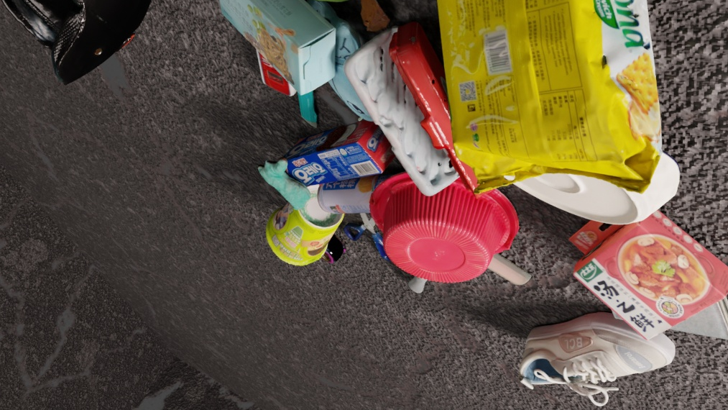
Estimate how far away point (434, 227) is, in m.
0.804
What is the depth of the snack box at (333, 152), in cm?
91.4
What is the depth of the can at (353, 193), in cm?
92.9
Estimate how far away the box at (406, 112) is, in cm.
71.5
